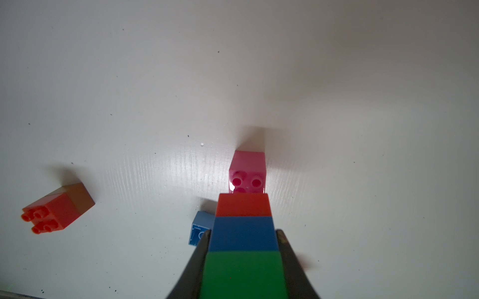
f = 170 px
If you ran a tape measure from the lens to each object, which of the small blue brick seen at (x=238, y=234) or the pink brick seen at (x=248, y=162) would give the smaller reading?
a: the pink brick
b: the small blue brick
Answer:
b
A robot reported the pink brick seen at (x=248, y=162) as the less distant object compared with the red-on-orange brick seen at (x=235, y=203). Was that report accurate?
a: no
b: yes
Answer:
a
